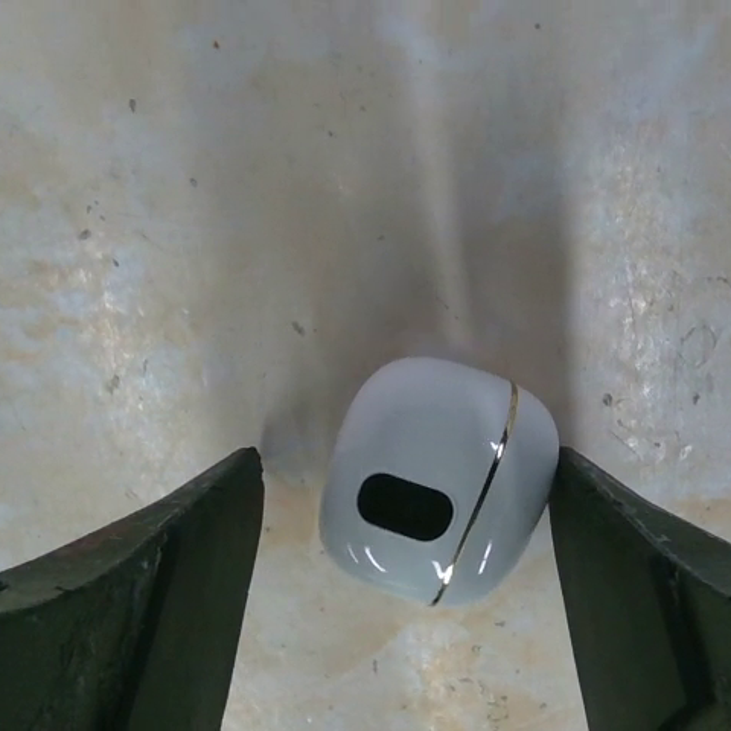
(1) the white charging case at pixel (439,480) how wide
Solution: 4.4 cm.
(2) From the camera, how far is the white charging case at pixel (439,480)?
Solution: 12.5 cm.
